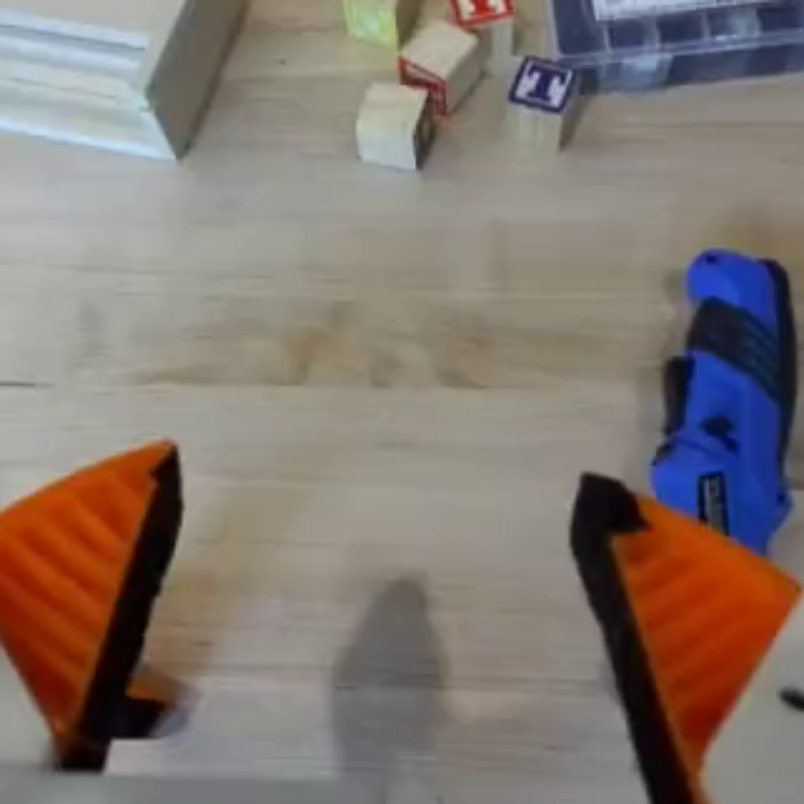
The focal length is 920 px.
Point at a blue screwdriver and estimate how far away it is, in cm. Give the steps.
Pixel: (737, 409)
Edge pixels: (664, 390), (792, 410)
Size in pixels = √((792 - 664)² + (410 - 390)²) = 130 px
True size ≈ 5.2 cm
Distance = focal length · true size / size in pixels = 920 · 5.2 / 130 = 36.8 cm
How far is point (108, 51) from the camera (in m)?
0.470
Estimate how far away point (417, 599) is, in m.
0.404
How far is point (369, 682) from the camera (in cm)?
39.4
